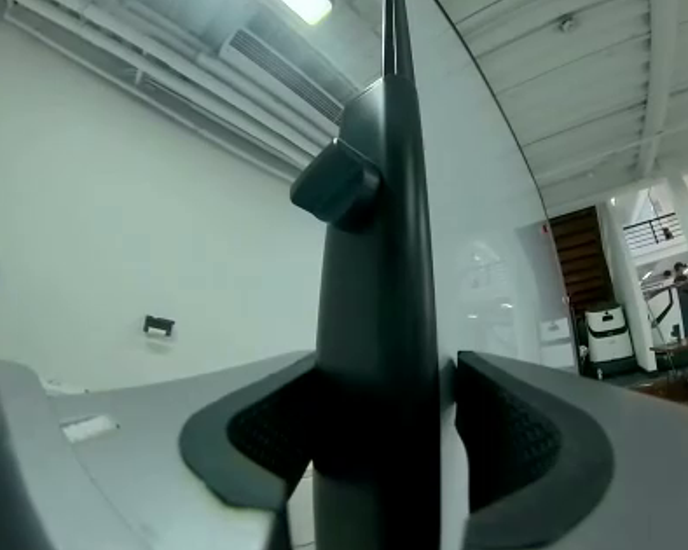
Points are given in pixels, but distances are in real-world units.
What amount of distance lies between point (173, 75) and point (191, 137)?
0.495 m

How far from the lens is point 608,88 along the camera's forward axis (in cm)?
109.5

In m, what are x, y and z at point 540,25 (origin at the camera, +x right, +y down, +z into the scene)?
(1.175, -1.542, 0.881)

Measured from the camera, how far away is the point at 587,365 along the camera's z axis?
8.731ft

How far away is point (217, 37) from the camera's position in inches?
50.87

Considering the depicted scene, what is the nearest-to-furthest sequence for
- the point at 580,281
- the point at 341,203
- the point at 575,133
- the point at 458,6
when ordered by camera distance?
the point at 341,203
the point at 458,6
the point at 575,133
the point at 580,281

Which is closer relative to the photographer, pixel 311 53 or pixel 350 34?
pixel 350 34

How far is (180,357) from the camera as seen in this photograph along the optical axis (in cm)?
156.8

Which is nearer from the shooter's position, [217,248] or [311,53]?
[311,53]

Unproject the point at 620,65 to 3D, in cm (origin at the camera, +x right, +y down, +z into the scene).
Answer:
(202.3, -150.6, 87.6)

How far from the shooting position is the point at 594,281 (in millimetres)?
3173

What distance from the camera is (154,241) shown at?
1566 millimetres

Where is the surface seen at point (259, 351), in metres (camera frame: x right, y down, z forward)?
(-0.613, 0.557, 1.920)

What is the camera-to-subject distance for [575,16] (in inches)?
28.64

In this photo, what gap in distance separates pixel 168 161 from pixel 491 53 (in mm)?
2394

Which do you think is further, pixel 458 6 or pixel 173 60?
pixel 173 60

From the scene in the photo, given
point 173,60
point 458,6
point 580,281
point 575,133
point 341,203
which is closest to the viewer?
point 341,203

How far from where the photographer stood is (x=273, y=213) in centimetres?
219.7

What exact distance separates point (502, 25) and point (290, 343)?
106.42 inches

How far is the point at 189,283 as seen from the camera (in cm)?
168.2

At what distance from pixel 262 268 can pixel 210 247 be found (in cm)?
42.0

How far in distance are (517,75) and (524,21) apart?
1.439 ft

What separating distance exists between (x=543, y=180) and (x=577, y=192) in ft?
1.561
